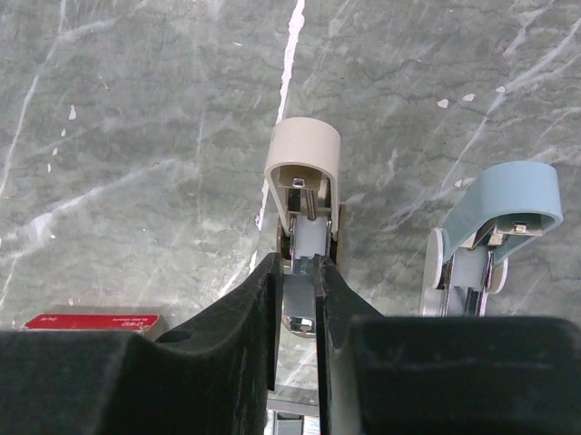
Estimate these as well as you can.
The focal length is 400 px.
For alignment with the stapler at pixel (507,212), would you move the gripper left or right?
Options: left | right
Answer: right
